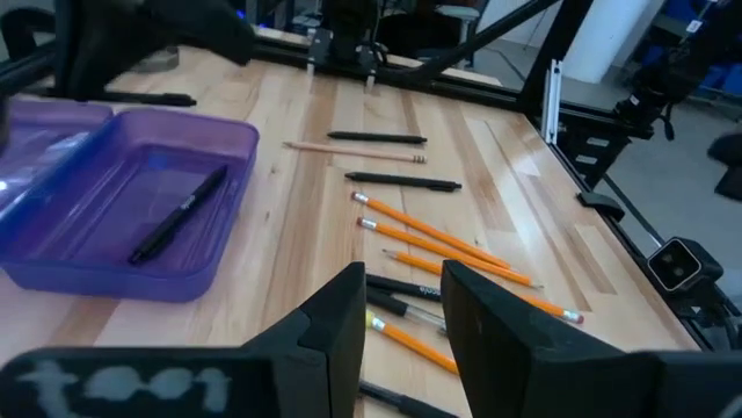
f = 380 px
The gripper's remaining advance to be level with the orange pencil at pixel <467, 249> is 9.6 inches.
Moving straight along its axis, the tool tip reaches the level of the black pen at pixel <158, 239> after 6.6 inches.
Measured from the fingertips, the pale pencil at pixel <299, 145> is 14.9 inches away.
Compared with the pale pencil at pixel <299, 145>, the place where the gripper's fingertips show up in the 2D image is lower.
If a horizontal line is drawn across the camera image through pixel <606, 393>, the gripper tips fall above it.
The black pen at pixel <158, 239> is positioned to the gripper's left.
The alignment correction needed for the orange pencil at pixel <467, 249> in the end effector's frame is 3.3 inches right and 4.2 inches down.
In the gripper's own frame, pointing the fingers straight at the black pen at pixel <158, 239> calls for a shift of 7.0 inches left and 2.5 inches down.
